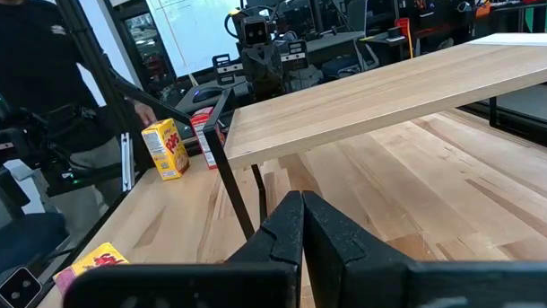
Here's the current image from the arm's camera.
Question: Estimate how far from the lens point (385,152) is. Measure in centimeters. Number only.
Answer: 50.2

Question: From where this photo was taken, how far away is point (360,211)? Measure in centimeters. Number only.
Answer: 38.0

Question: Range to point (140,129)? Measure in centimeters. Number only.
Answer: 75.6

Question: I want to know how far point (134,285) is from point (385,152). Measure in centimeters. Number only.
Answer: 51.3

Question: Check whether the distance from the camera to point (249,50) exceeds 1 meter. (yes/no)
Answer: No

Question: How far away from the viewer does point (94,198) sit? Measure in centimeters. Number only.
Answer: 80.2

